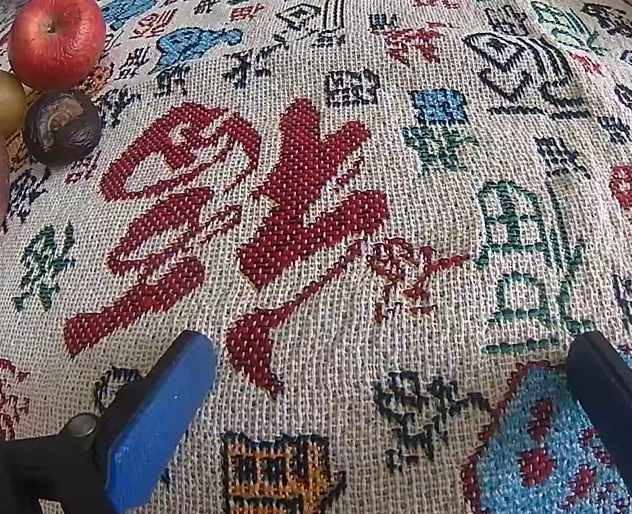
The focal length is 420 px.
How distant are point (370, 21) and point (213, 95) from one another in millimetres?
98

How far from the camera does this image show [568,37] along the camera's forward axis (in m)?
0.176

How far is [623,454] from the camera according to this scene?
63 millimetres

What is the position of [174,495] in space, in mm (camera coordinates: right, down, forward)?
(-42, 66, 98)

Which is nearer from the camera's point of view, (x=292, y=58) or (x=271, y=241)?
(x=271, y=241)

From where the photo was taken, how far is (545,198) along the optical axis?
0.420 feet

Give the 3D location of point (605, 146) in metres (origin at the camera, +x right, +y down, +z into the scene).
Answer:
(0.116, -0.043, 0.134)

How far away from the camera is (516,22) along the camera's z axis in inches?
7.31

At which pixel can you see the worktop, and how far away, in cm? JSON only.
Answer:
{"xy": [451, 170], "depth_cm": 13.9}

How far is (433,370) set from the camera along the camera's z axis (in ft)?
0.345

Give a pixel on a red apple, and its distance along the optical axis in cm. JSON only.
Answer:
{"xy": [55, 38], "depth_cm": 17.8}

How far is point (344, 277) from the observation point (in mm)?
124

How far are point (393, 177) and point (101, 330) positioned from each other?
0.377 feet

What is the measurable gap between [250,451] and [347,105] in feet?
0.441

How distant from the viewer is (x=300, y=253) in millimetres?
132

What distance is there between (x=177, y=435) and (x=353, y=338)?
54 mm

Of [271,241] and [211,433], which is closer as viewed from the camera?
[211,433]

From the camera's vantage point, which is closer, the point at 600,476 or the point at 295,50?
the point at 600,476

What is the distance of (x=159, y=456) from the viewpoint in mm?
81
